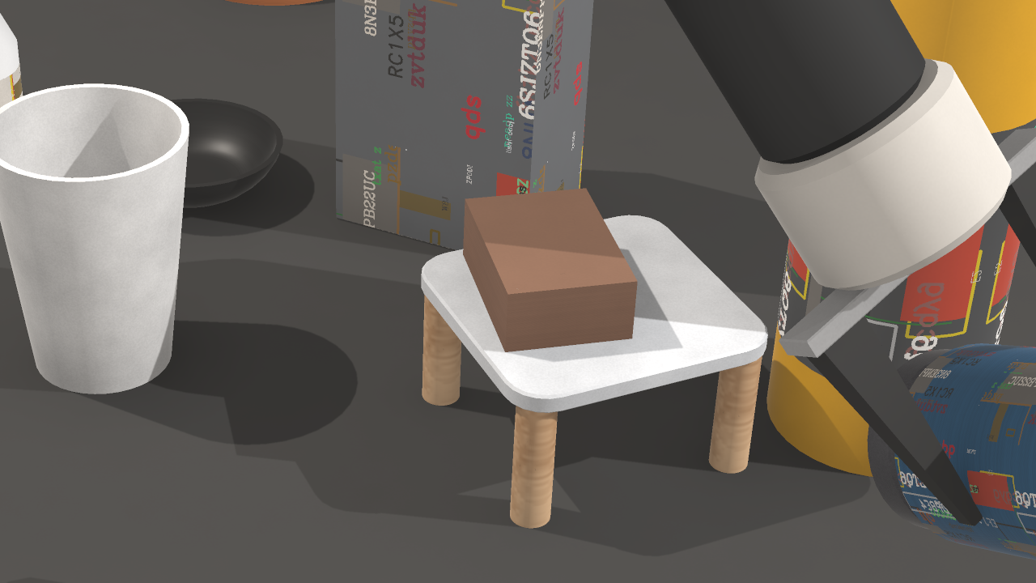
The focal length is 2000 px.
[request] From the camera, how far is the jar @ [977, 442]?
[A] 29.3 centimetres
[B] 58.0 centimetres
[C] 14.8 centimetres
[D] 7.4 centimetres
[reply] [B]
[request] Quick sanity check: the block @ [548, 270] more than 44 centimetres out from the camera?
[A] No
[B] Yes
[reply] [B]
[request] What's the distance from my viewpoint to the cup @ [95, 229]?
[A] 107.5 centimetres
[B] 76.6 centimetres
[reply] [B]
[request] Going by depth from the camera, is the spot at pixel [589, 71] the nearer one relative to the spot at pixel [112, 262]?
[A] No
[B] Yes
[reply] [A]
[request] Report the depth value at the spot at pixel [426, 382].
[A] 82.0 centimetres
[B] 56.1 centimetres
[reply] [A]
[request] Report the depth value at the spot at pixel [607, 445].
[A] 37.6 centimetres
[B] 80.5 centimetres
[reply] [B]
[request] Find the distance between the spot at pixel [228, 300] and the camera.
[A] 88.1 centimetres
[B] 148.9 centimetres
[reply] [A]
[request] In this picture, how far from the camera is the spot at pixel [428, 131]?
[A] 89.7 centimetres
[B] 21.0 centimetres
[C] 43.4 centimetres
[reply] [A]
